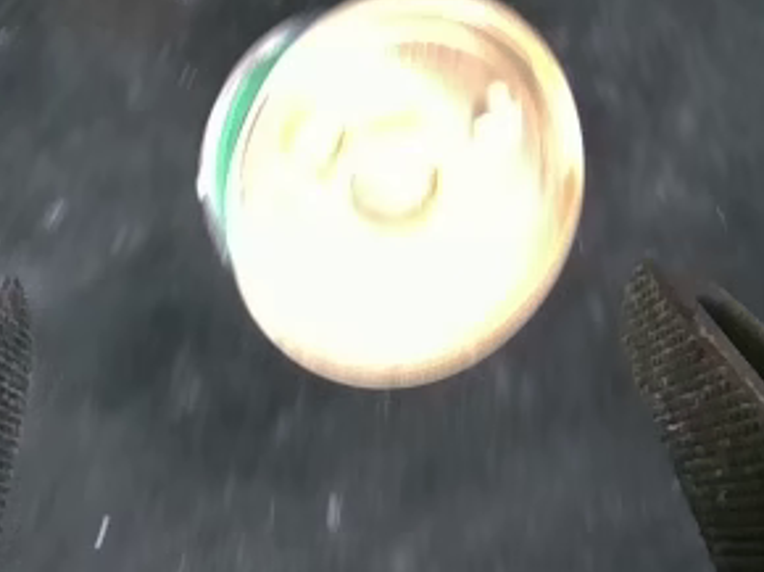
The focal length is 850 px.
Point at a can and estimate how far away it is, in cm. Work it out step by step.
Location: (393, 143)
Endpoints: (336, 9), (463, 367)
Size in the image = sqrt((463 - 336)^2 + (367 - 9)^2) = 380 px
Physical size ≈ 6.8 cm
Distance = focal length * physical size / size in the image = 850 * 6.8 / 380 = 15.2 cm
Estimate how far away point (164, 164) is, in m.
0.169
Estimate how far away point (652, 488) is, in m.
0.232
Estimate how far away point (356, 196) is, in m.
0.143
